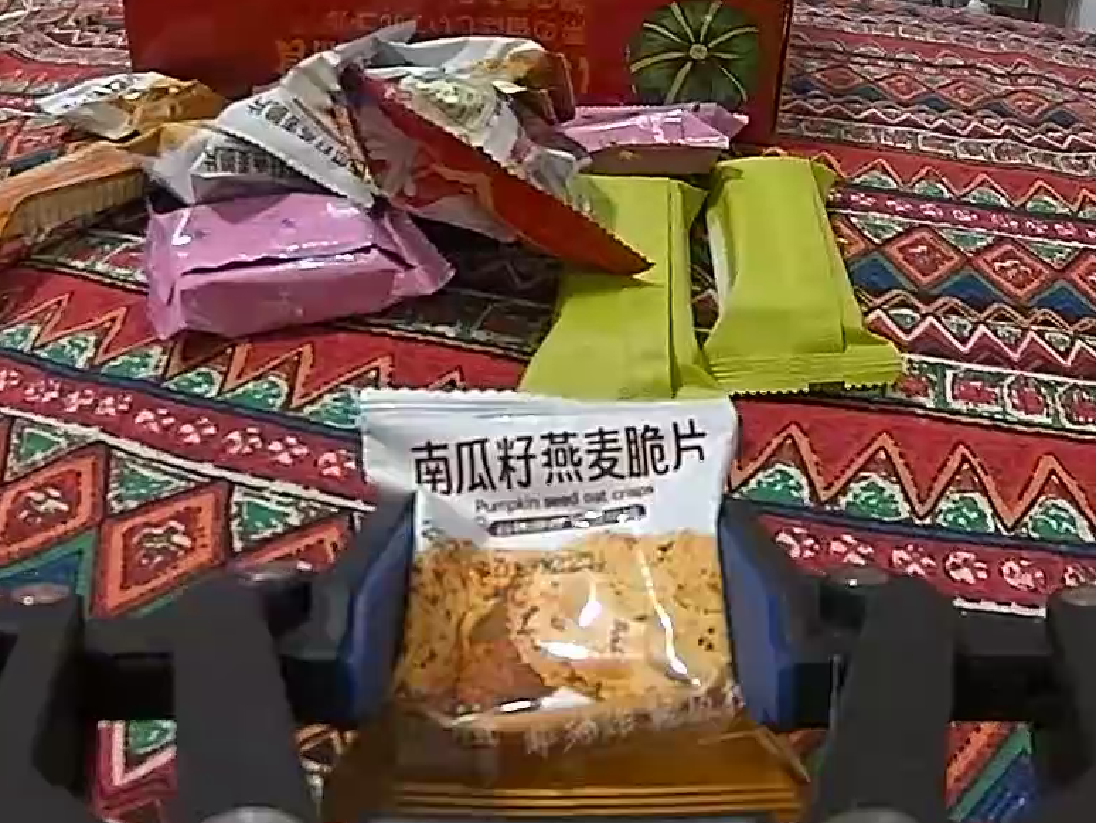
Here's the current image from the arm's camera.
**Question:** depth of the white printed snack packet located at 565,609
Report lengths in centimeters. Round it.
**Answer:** Roughly 13 cm from the viewpoint.

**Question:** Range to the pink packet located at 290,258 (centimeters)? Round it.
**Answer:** The pink packet located at 290,258 sits about 32 cm away.

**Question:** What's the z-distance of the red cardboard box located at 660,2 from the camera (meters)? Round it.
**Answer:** Its depth is about 0.44 m.

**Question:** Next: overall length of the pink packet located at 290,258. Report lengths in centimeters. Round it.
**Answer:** Around 9 cm long.

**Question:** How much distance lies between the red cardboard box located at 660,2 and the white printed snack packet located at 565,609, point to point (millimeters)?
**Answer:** roughly 349 mm

